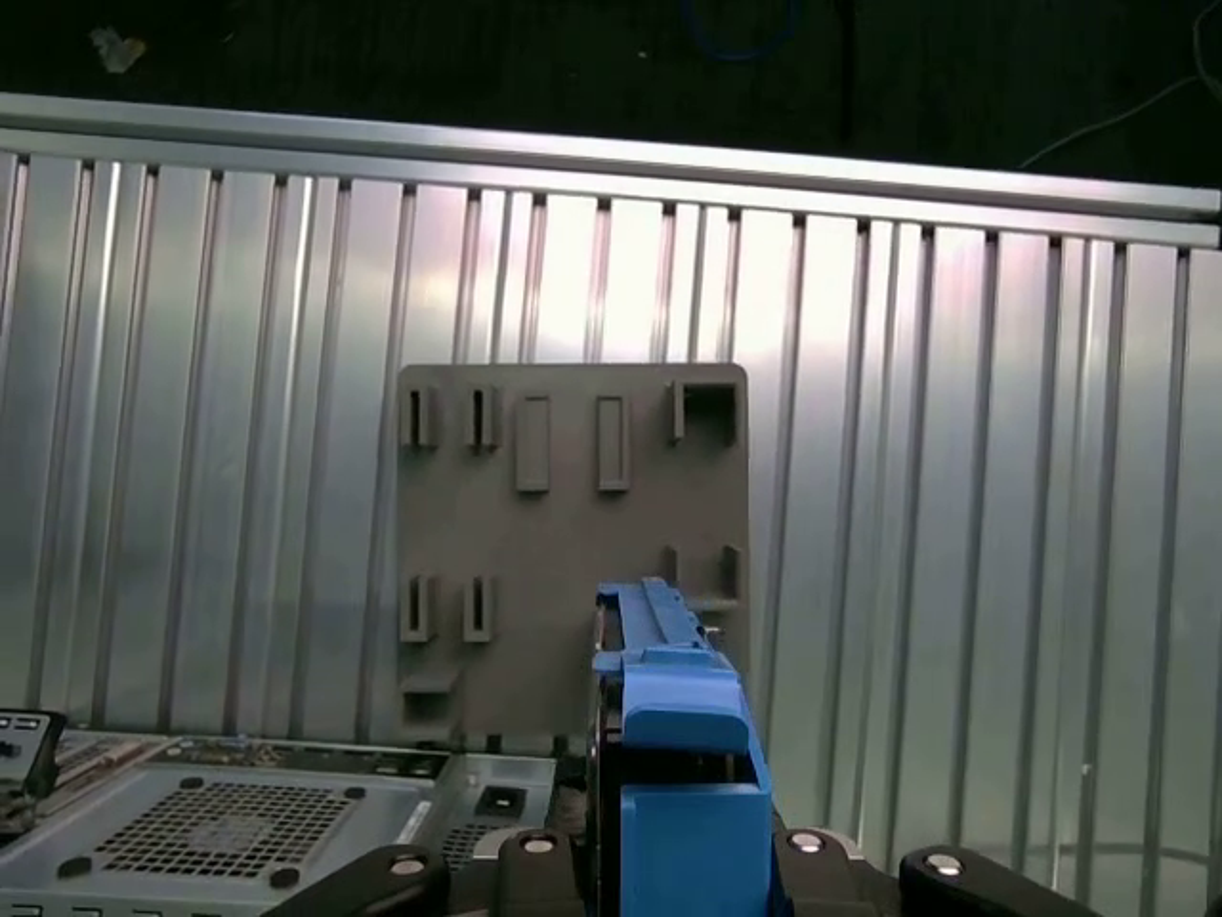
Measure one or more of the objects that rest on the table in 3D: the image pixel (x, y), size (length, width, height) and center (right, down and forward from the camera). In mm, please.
gray plastic board: [524, 491], [213, 200, 44], [-21, 52, 428] mm

